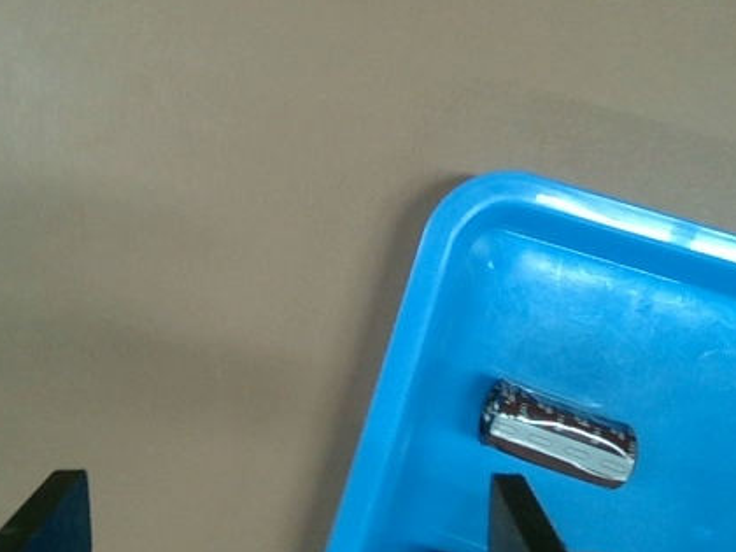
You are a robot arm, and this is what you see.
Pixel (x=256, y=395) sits 31.6 centimeters from the camera.
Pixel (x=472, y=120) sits 30.9 centimeters from the camera.
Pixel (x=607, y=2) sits 30.6 centimeters from the camera.
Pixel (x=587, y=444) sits 29.0 centimeters from the camera.
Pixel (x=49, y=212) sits 30.8 centimeters from the camera.
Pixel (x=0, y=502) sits 31.7 centimeters from the camera.
